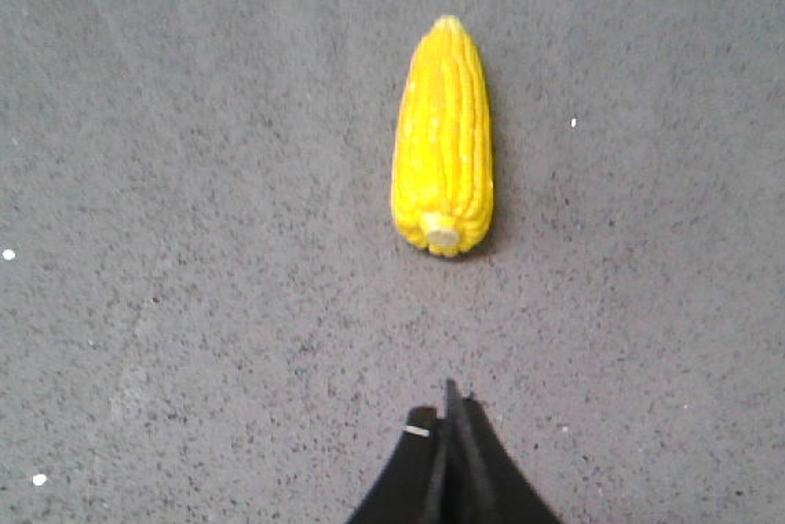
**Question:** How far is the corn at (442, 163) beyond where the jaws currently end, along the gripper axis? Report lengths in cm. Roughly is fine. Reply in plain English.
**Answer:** The gripper's remaining advance to be level with the corn at (442, 163) is 22 cm.

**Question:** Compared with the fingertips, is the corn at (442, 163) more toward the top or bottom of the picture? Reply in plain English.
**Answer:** The corn at (442, 163) is closer to the top edge than the fingertips.

